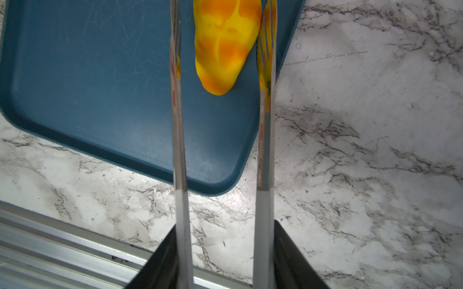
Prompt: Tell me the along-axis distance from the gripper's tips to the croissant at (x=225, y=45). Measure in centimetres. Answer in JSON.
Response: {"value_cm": 9.6}

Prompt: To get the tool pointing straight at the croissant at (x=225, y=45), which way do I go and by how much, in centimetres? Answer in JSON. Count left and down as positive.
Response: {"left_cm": 0.1, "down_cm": -9.4}

